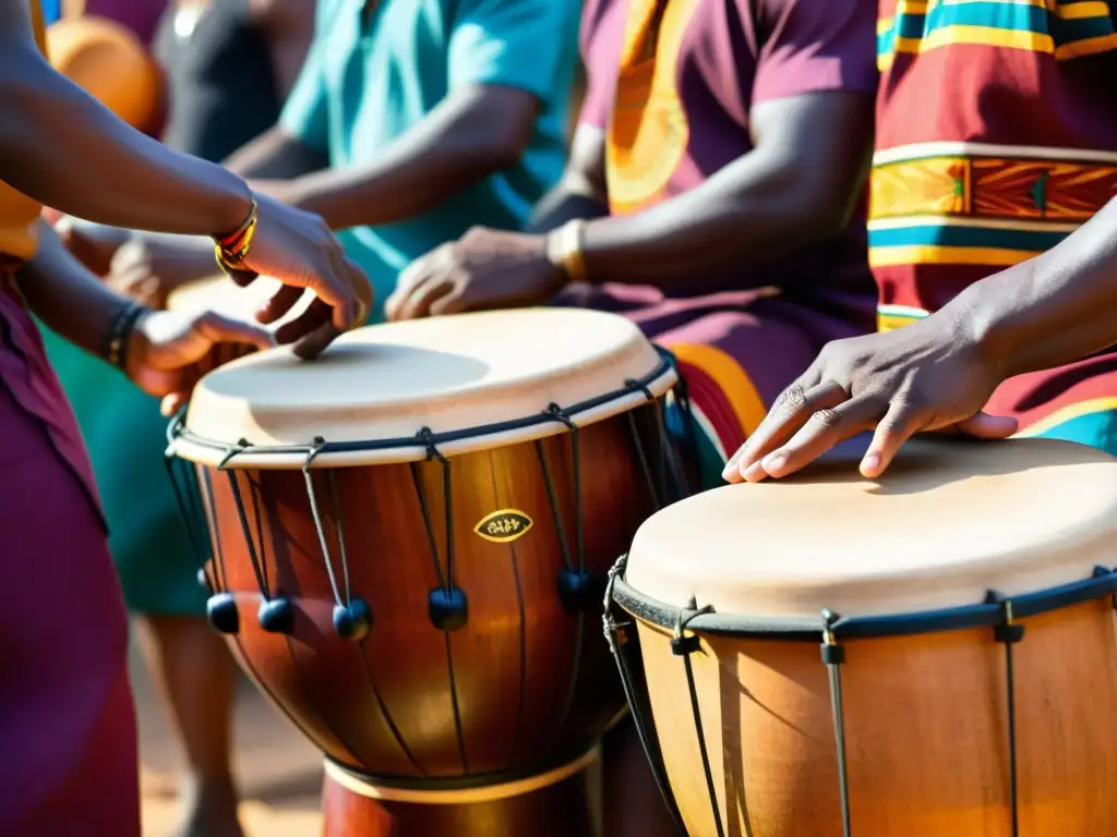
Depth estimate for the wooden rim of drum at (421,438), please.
About 1501 mm.
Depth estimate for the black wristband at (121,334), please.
About 1834 mm.
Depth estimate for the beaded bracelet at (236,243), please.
About 1539 mm.
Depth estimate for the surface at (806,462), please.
About 1418 mm.
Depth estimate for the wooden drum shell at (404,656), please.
About 1565 mm.
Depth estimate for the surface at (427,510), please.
About 1524 mm.
